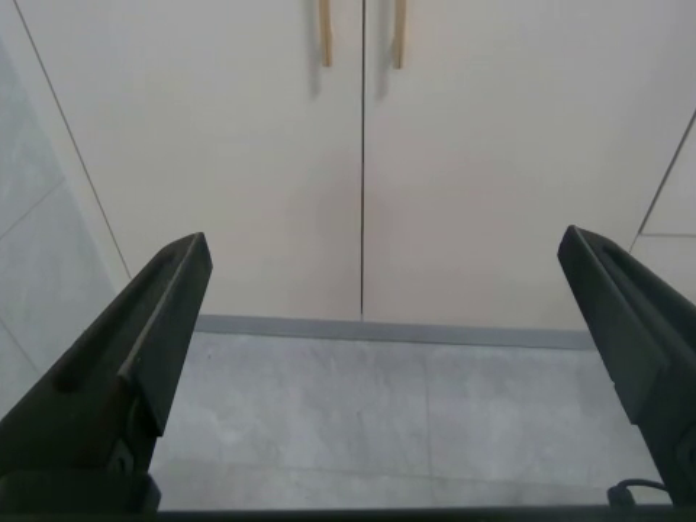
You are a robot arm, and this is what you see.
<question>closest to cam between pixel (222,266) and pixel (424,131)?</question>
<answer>pixel (424,131)</answer>
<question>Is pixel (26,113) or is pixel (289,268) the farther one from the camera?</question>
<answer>pixel (289,268)</answer>
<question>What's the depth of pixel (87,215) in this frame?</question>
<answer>29.3 inches</answer>
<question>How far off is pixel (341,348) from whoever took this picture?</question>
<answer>38.3 inches</answer>
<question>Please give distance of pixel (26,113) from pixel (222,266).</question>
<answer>13.6 inches</answer>
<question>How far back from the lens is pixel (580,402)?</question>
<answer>33.8 inches</answer>
